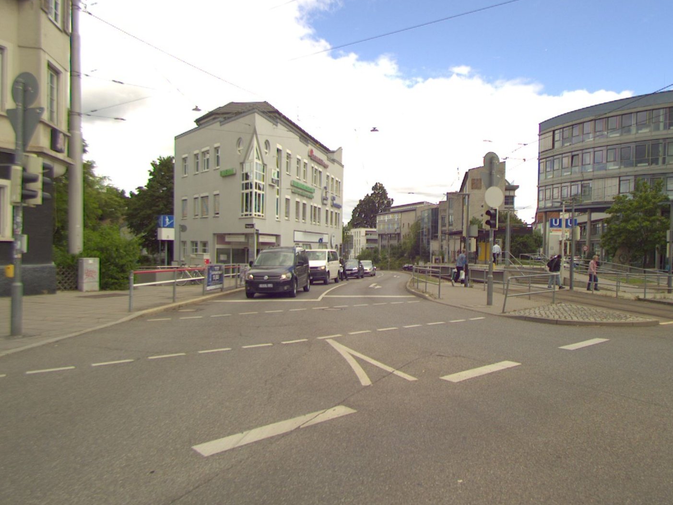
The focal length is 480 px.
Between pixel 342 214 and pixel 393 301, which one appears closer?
pixel 393 301

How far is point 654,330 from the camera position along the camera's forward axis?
345 inches

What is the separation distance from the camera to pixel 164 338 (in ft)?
27.4

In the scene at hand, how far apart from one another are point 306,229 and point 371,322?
96.8ft

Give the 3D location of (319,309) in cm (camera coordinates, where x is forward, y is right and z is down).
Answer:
(1235, -43, 142)

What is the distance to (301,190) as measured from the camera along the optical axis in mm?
38269

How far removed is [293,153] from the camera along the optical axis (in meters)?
36.8

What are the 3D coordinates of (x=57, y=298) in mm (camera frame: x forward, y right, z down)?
(15227, -8508, 1361)

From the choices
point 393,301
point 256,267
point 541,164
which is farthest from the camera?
point 541,164

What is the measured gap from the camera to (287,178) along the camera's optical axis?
35.7 metres

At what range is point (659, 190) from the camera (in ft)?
140

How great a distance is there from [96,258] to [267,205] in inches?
587

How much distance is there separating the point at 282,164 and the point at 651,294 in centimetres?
2456

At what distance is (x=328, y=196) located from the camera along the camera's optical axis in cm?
4670

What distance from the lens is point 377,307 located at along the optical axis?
1287 cm

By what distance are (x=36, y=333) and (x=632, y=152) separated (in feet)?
185

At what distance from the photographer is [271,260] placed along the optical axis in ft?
61.9

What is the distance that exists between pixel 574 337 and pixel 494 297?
6.94 m

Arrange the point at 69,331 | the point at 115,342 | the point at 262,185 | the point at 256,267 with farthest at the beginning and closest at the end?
the point at 262,185 → the point at 256,267 → the point at 69,331 → the point at 115,342

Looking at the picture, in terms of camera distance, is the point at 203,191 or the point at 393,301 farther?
the point at 203,191

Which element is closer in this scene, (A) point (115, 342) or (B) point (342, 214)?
(A) point (115, 342)

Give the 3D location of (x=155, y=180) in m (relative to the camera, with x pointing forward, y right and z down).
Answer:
(48.97, -17.98, -6.94)

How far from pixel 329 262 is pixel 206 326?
17032 mm
